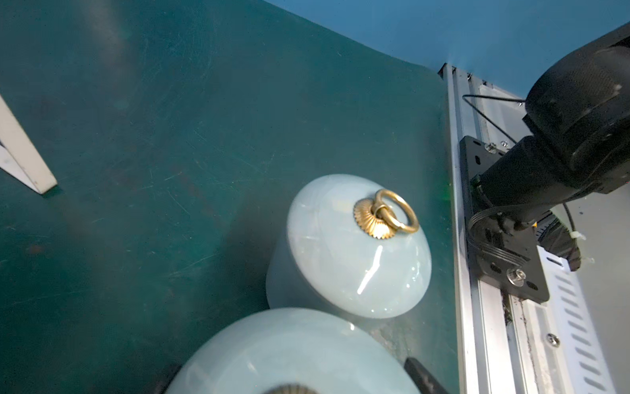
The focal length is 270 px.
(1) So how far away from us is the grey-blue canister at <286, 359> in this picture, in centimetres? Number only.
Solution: 6.6
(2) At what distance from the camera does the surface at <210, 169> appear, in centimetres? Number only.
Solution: 20.7
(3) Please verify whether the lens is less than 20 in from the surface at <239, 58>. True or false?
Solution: true
